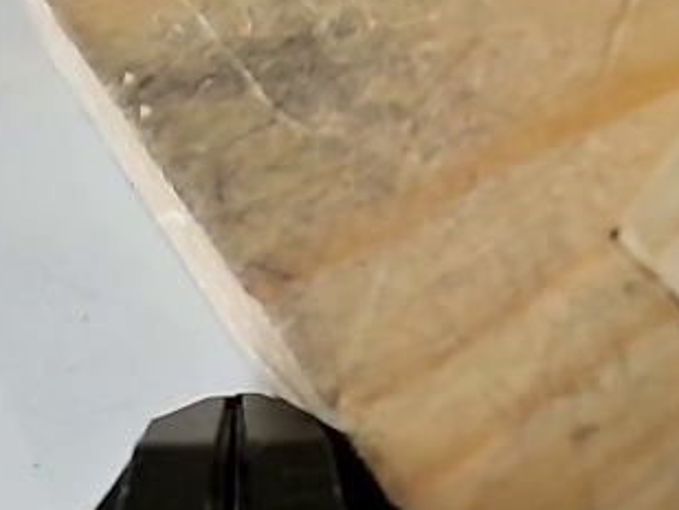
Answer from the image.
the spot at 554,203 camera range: 9.7 centimetres
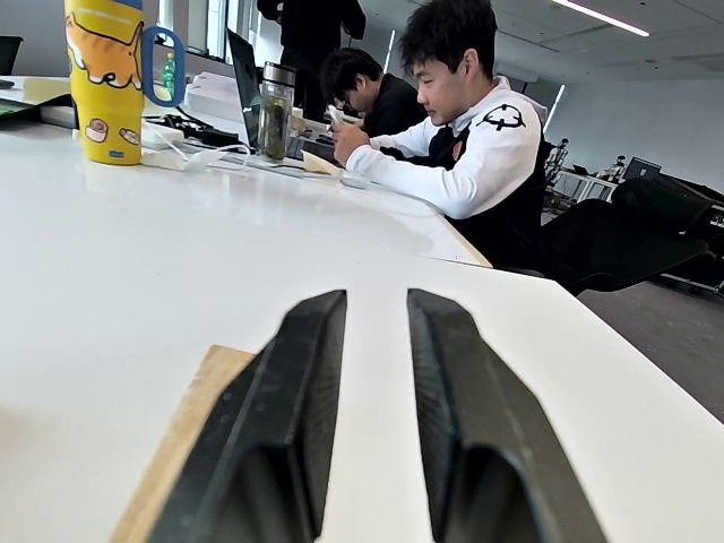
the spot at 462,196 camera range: 69.6 centimetres
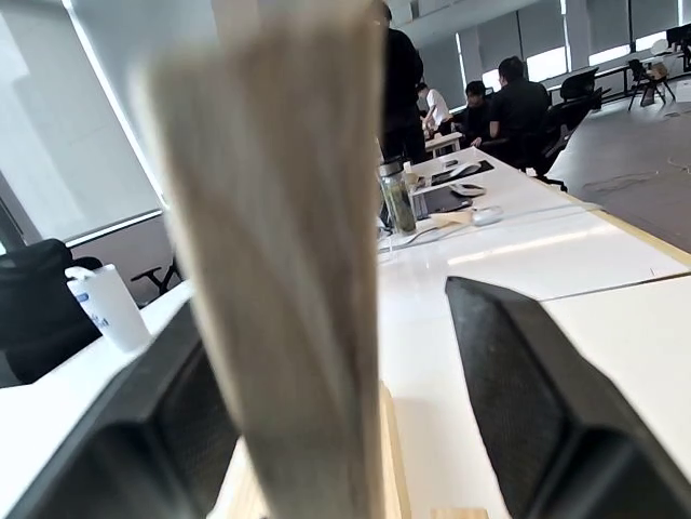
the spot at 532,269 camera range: 46.5 centimetres
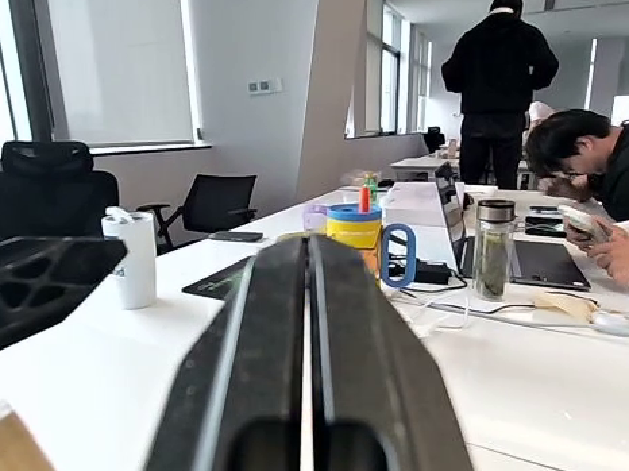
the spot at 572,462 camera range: 37.9 centimetres
